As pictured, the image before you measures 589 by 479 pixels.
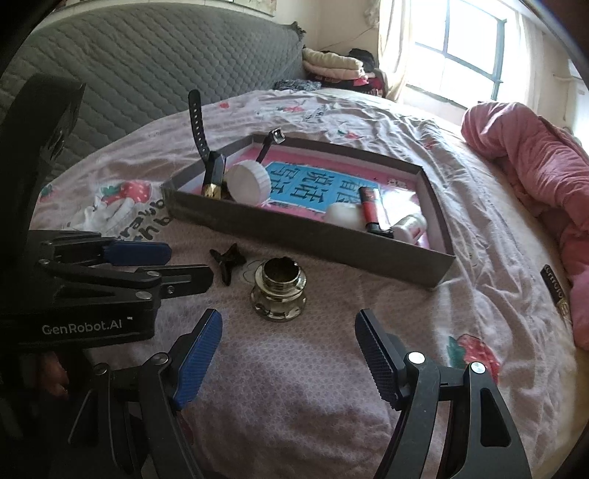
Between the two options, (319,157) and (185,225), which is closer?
(185,225)

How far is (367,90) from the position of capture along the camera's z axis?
58.45 inches

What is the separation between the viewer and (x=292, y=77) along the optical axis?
131.8 cm

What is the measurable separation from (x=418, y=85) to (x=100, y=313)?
10.376 ft

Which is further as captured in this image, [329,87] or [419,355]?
[329,87]

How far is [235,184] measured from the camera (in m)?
0.227

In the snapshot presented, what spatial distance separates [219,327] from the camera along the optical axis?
11.1 centimetres

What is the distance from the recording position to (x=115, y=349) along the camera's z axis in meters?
0.130

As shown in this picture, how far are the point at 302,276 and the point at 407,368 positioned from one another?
100 millimetres

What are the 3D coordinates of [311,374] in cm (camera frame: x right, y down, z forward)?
(1.3, 7.5, 12.7)

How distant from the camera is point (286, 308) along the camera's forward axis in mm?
157

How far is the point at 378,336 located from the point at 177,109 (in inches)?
36.84

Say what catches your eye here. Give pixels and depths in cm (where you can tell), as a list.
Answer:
- small dark packet (556, 291)
- small white bottle (411, 227): 18.1 cm

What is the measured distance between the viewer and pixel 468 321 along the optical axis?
141 millimetres

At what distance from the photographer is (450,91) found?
197.0cm

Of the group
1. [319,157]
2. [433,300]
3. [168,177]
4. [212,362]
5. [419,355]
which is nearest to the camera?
[419,355]

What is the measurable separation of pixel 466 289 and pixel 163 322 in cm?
25.3

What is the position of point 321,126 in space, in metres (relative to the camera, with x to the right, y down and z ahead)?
(0.076, -0.307, 0.492)
